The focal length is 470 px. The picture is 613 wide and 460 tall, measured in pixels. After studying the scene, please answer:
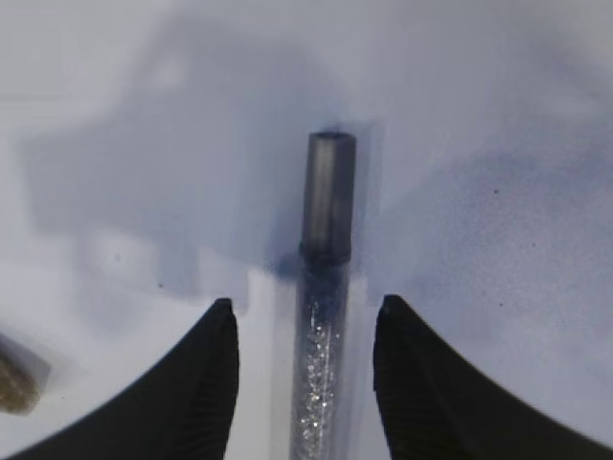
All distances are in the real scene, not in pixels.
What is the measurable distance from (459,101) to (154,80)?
0.076 meters

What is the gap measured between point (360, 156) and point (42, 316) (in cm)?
10.1

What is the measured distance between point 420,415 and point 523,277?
2.74 inches

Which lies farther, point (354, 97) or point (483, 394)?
point (354, 97)

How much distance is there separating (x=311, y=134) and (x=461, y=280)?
6.1 centimetres

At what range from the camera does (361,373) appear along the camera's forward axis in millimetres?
145

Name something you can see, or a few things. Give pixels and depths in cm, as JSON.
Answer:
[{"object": "silver glitter glue", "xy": [324, 287], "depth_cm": 12.3}]

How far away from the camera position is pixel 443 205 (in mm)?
129

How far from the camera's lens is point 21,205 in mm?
125

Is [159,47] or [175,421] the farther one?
[159,47]

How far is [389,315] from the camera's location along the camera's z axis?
4.16 inches

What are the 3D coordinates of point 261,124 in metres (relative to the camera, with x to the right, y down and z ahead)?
(-0.012, -0.022, 0.120)

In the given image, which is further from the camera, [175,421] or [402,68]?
[402,68]

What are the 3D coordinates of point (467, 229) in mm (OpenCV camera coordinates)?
(44, 5, 131)

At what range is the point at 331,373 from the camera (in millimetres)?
134

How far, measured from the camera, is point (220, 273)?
0.436ft

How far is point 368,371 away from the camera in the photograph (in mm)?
145

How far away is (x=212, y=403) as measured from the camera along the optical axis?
90mm
